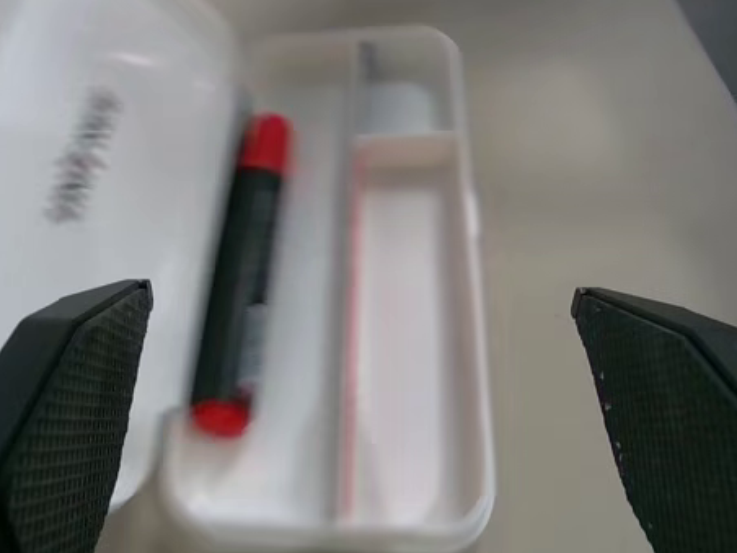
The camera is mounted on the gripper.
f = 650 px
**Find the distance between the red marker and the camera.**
Approx. 0.193 m

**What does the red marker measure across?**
Approx. 0.017 m

